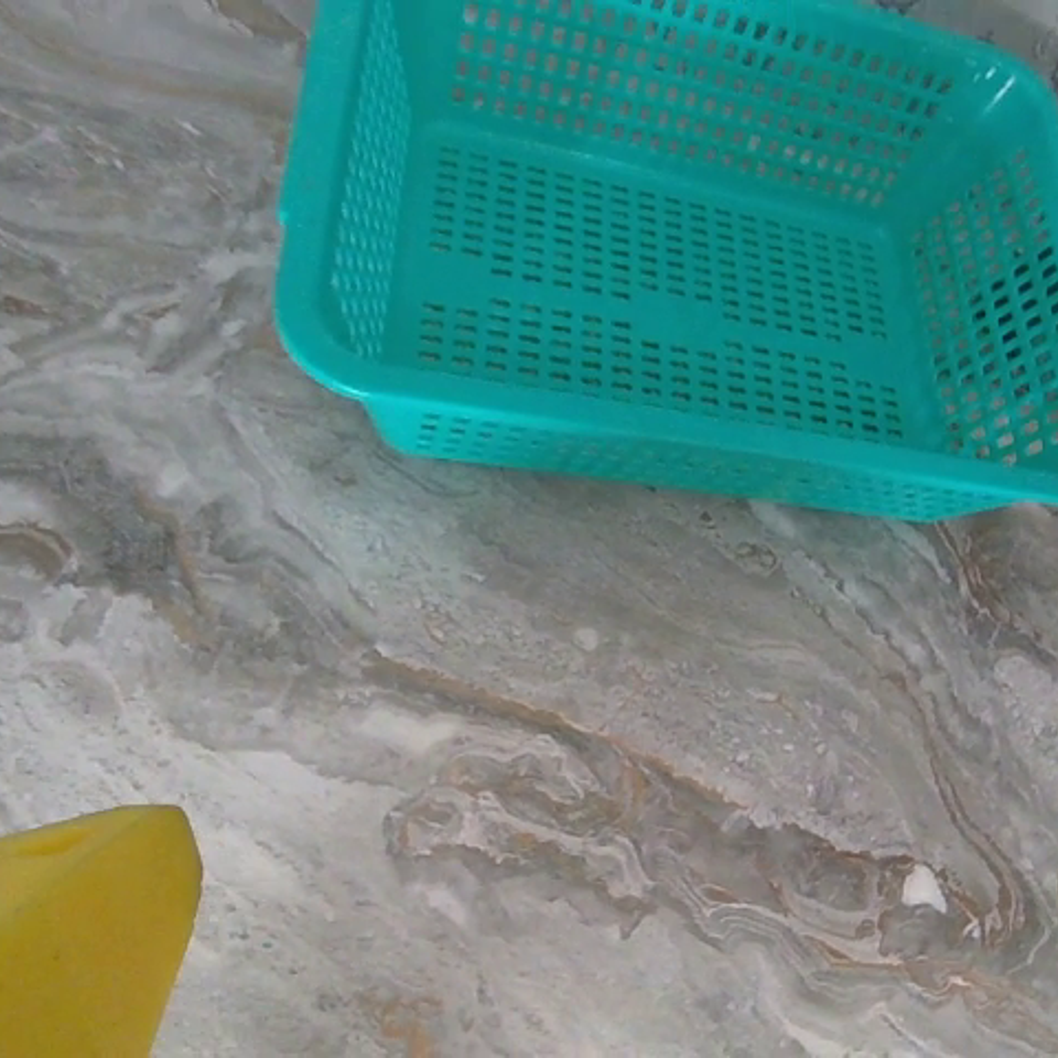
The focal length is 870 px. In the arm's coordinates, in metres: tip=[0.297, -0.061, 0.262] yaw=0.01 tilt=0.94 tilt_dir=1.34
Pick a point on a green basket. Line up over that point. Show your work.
Green basket: pixel (765, 252)
Where the gripper would land: (413, 920)
Offset right in the image ≈ 0.156 m
Offset up in the image ≈ 0.339 m
Image right, in the arm's axes = (cos(yaw), sin(yaw)) = (cos(0.01), sin(0.01)) = (1.000, 0.010)
Image up, in the arm's axes = (-sin(yaw), cos(yaw)) = (-0.010, 1.000)
Move = offset right × image right + offset up × image up = 0.156 × (1.000, 0.010) + 0.339 × (-0.010, 1.000) = (0.153, 0.341) m
Goal = tip + move = (0.297, -0.061) + (0.153, 0.341) = (0.450, 0.280) m
Length of the move = √(0.153² + 0.341²) = 0.374 m
Already lined up (within 0.02 m)? 0.374 ≥ 0.02, so no
